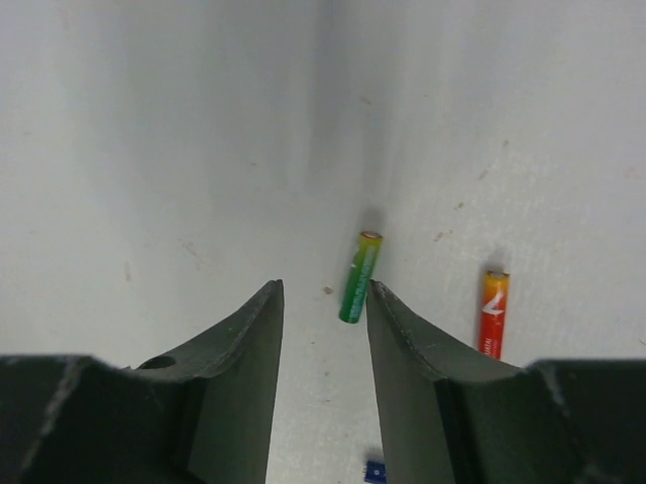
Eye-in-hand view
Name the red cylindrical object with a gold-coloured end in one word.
Battery
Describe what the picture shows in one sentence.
A black two-fingered gripper is over a scuffed, pale surface with a small green cylinder between its fingertips, a red one to the right and part of a blue object below.
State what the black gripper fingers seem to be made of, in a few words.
Black plastic
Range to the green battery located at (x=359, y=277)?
approximately 17.6 centimetres
